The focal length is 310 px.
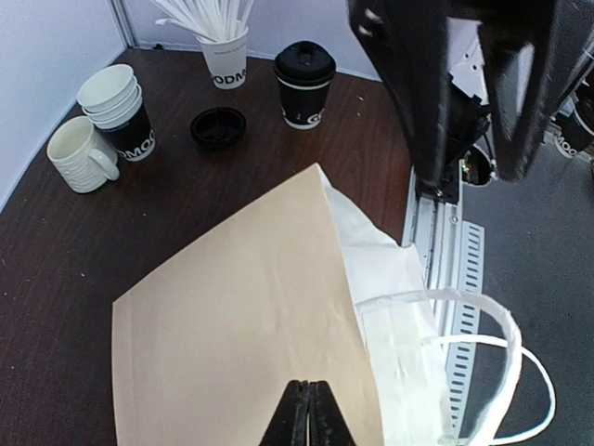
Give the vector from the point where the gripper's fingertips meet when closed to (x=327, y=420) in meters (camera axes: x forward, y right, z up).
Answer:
(-0.025, 0.004, 0.007)

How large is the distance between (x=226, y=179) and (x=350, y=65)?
1.283ft

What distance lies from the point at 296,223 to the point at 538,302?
0.435 metres

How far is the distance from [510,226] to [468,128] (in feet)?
0.598

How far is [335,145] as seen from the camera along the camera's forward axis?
0.475 metres

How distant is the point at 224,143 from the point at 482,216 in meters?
0.410

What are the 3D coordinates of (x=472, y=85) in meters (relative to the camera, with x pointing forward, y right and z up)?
(0.312, 0.203, 0.178)

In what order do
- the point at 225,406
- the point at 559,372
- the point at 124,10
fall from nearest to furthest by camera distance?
the point at 225,406 → the point at 559,372 → the point at 124,10

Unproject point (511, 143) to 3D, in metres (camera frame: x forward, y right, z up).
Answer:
(0.101, 0.081, 0.035)

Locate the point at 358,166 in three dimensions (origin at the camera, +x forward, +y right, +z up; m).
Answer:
(0.459, 0.080, 0.099)

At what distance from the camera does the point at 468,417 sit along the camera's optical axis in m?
0.305

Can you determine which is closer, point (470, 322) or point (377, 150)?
point (470, 322)

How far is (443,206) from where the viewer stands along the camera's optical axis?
0.432 meters

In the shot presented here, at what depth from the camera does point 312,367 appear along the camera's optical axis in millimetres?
117

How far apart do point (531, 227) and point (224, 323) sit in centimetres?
49.8

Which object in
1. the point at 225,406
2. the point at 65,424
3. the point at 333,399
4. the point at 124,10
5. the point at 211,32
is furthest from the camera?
the point at 124,10

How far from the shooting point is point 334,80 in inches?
21.58

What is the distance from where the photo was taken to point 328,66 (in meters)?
0.385

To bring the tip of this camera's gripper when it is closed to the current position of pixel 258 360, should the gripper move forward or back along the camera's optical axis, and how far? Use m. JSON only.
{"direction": "forward", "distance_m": 0.041}

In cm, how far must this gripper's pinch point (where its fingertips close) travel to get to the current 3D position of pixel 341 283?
4.4

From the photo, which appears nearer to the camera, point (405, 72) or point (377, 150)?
point (405, 72)

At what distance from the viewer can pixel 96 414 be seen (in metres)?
0.289

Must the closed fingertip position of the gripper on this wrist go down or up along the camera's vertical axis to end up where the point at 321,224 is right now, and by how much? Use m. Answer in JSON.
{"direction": "up", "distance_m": 0.056}

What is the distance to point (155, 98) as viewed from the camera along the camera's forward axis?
519 millimetres

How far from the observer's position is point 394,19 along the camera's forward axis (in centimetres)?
7.3

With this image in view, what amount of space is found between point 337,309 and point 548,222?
518 mm

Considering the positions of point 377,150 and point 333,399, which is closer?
point 333,399
